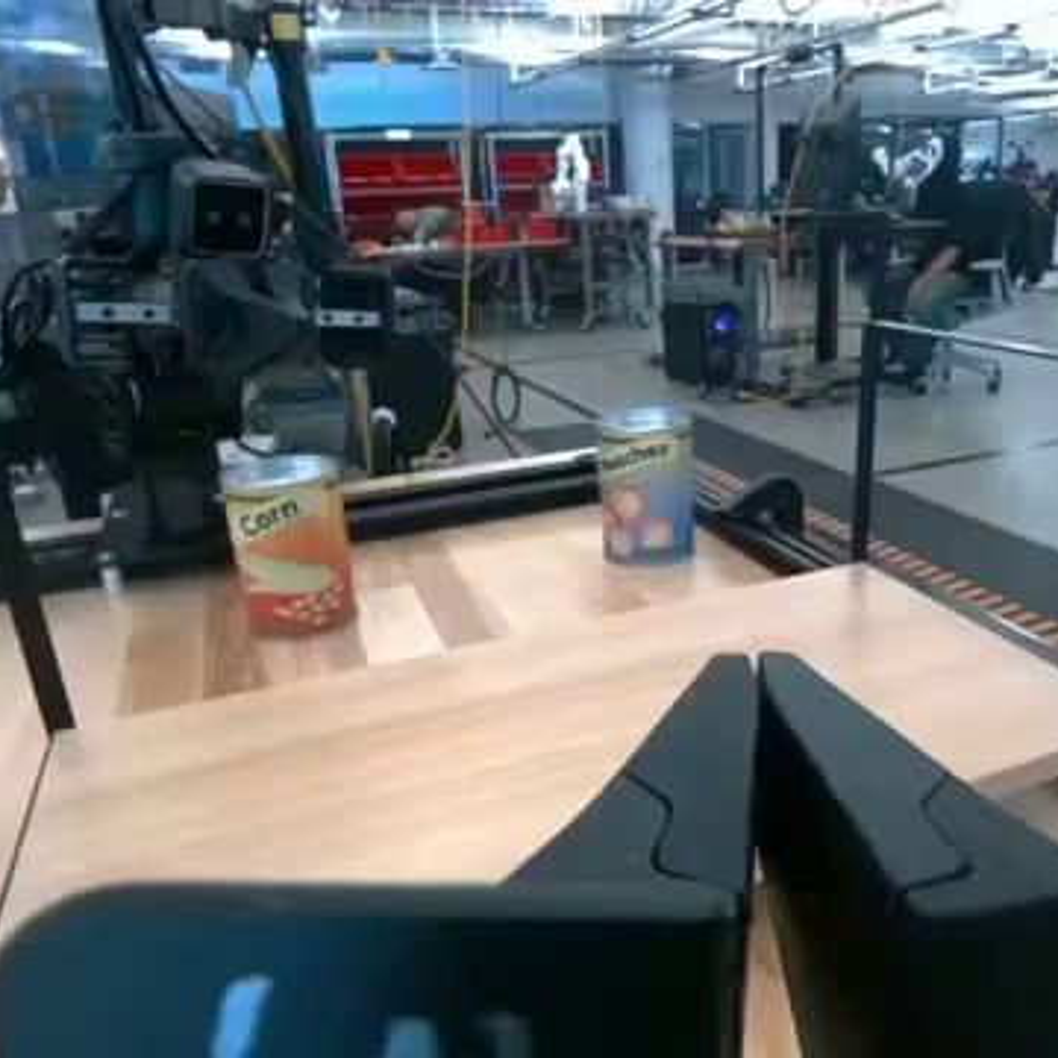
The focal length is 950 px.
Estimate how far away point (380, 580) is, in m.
0.66
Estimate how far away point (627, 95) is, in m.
4.19
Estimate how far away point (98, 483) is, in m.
1.05
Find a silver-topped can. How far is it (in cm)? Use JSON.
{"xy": [645, 474], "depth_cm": 67.1}
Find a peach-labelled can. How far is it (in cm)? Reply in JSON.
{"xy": [280, 486], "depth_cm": 56.0}
